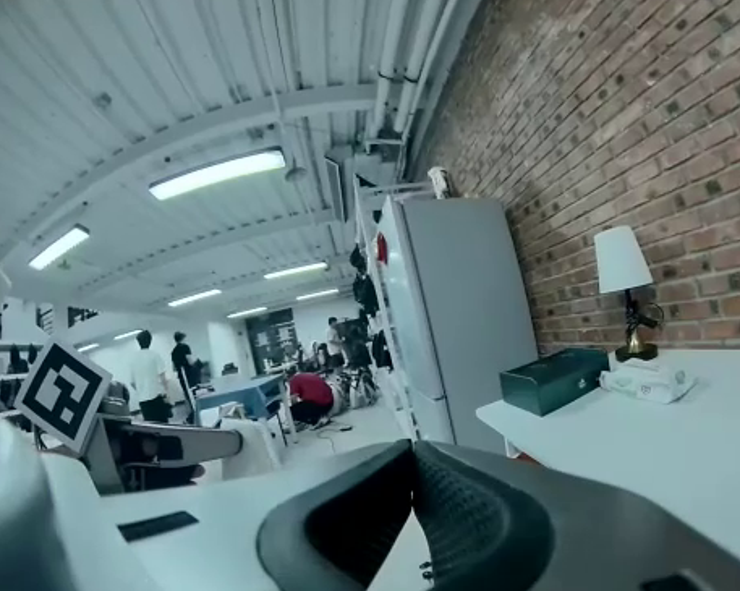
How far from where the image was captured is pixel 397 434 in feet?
6.911

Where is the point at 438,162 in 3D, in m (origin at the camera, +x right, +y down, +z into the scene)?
(0.539, -1.125, 1.874)

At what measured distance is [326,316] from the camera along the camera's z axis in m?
3.833

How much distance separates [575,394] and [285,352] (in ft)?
12.519

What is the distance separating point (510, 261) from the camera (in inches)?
40.99

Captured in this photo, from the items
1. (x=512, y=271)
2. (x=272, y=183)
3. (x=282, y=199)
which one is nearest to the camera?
(x=512, y=271)

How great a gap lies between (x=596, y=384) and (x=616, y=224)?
0.569m

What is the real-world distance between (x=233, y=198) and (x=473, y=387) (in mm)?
3486

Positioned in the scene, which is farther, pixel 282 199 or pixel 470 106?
pixel 282 199

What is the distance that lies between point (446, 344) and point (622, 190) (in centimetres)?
86.1

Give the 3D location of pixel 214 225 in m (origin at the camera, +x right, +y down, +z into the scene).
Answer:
(-2.372, -1.071, 3.458)

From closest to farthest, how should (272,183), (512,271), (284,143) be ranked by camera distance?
(512,271) < (284,143) < (272,183)

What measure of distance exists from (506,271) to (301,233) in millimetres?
3613

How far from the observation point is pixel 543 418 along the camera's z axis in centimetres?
38.8

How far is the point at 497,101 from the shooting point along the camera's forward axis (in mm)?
1009

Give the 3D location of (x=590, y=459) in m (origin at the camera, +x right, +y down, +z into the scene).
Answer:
(0.309, 0.234, 0.219)

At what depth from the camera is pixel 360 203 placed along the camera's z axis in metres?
1.625

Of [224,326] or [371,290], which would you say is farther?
[224,326]

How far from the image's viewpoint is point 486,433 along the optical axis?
89.2 cm

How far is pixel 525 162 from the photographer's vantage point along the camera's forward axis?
3.095 ft

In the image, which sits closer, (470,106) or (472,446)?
(472,446)

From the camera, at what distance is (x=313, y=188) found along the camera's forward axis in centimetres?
318.0

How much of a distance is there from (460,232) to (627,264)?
0.675m
